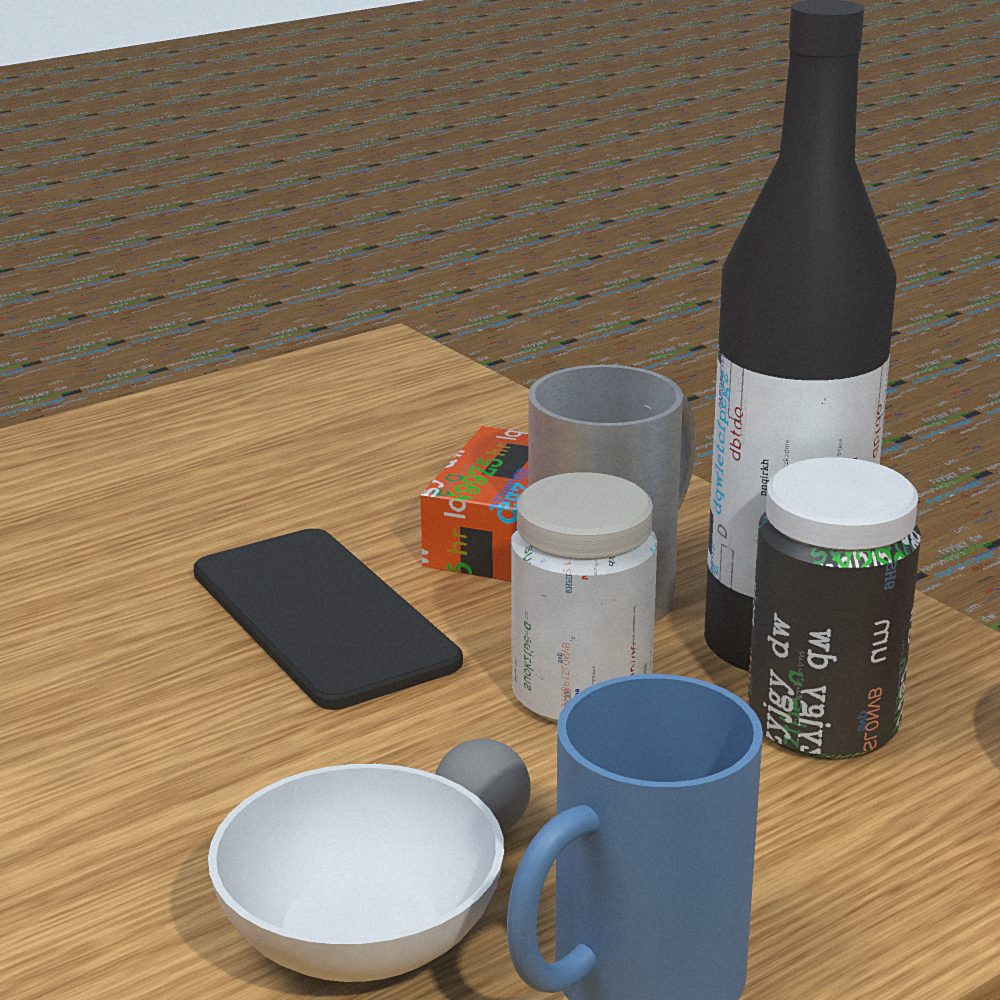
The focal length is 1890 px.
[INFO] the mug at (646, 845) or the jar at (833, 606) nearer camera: mug
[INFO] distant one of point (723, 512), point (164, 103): point (164, 103)
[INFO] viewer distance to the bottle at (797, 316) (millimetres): 802
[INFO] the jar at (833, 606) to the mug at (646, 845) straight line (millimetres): 187
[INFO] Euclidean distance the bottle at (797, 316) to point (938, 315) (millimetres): 2788
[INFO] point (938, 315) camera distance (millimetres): 3492
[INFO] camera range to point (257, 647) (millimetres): 909
